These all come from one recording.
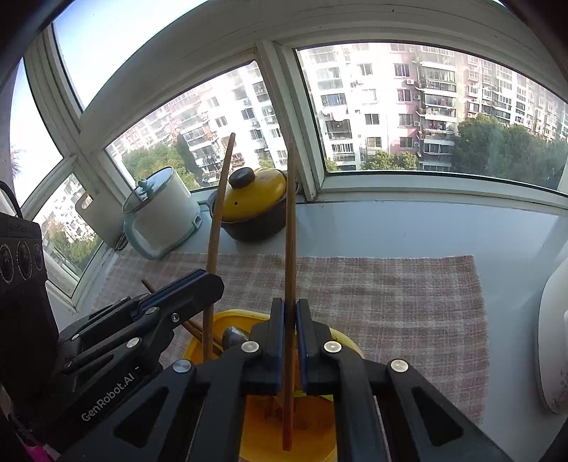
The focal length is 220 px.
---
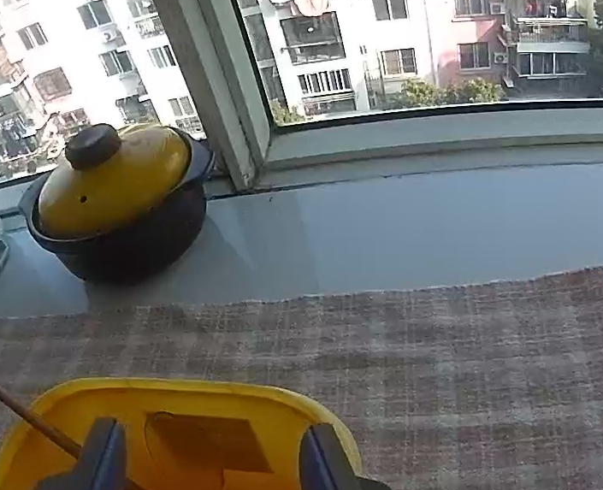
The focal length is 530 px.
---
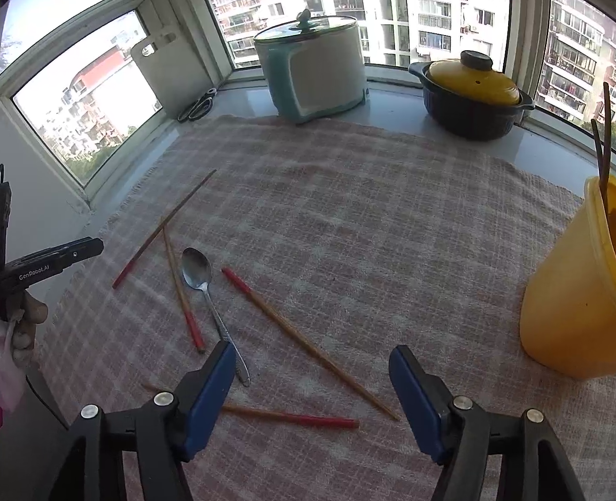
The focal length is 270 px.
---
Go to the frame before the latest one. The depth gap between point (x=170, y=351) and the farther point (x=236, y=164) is 12.0 cm.
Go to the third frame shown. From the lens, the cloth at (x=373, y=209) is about 28.8 cm away.
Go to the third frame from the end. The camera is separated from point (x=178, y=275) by 43.1 cm.
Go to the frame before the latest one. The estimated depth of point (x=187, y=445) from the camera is 22.5 cm.
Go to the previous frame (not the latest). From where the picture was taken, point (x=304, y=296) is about 41.1 cm away.
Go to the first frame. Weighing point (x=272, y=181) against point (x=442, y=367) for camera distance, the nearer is point (x=442, y=367).
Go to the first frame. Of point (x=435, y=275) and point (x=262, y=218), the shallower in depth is point (x=435, y=275).
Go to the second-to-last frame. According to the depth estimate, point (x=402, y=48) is 48.0 cm from the camera.
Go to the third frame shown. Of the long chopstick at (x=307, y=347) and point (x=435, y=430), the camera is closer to point (x=435, y=430).
